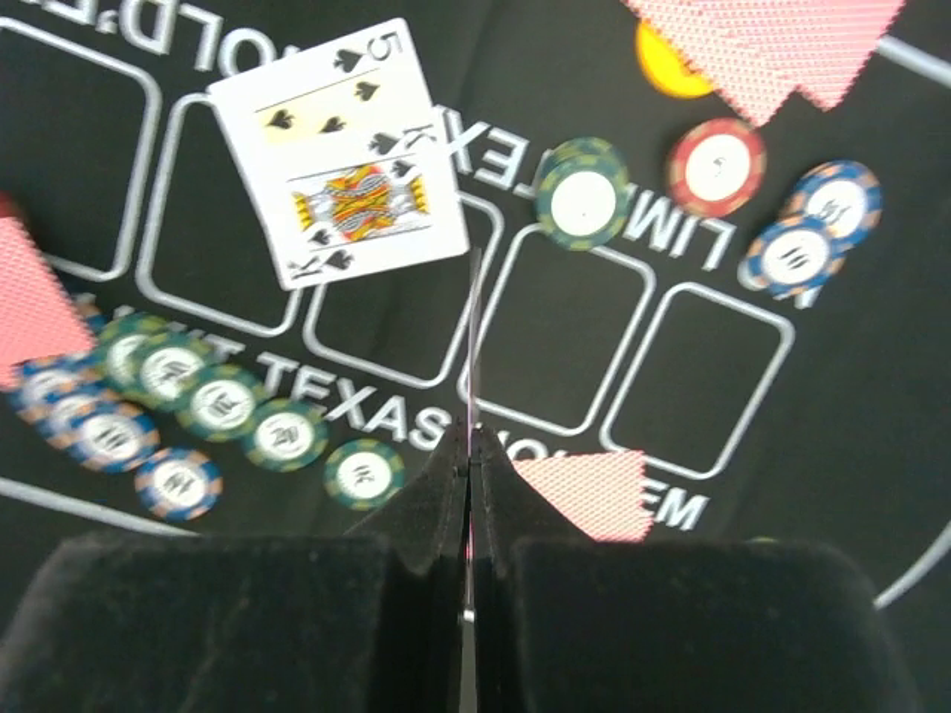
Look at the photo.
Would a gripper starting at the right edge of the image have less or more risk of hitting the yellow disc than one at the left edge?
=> more
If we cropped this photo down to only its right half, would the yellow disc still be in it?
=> yes
